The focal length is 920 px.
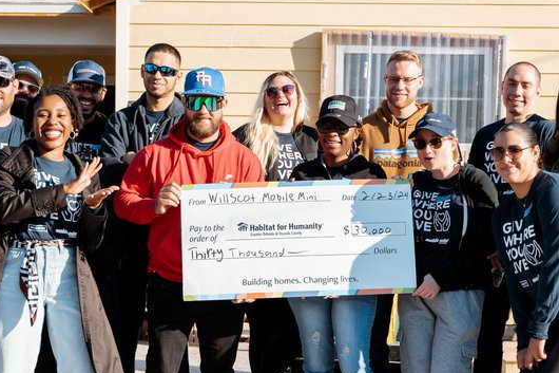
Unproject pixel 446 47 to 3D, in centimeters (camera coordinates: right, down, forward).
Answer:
(164, -136, 896)

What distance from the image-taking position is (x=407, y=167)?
17.2 feet

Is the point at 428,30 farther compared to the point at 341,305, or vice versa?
the point at 428,30

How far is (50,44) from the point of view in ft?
33.8

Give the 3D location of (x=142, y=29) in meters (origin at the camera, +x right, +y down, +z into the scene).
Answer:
(-1.34, -1.55, 9.11)

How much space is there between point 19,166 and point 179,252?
2.94 feet

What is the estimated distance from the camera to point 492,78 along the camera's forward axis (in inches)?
349

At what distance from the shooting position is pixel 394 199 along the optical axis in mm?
4703

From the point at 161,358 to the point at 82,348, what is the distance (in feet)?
1.40

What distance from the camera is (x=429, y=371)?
14.9 ft

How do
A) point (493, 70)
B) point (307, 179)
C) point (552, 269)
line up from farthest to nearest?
point (493, 70) > point (307, 179) > point (552, 269)

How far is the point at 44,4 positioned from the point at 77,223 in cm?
600

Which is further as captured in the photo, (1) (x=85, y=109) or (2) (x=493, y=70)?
(2) (x=493, y=70)

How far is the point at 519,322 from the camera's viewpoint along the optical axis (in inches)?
172

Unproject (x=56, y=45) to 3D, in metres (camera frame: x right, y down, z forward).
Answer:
(-2.50, -1.57, 10.37)

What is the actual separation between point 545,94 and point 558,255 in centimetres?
500

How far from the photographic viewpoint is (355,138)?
5.20 m

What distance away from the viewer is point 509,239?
4364 millimetres

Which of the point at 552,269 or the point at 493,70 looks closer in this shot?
the point at 552,269

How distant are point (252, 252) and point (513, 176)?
1355mm

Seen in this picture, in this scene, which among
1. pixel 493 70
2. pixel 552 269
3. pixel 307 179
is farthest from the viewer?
pixel 493 70

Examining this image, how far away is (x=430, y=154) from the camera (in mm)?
4529

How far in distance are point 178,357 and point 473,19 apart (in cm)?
545
